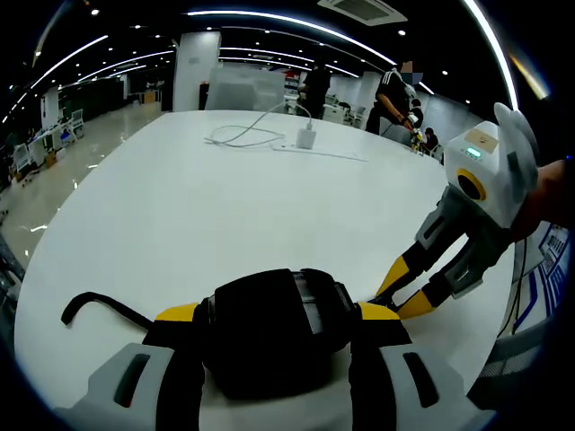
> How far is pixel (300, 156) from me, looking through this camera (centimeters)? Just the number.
43.1
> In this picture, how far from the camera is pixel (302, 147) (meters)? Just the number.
0.471
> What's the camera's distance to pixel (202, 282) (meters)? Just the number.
0.155
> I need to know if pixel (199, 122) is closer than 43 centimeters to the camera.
No.
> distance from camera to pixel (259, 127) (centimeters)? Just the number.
58.8
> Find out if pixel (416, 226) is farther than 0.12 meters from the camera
Yes.
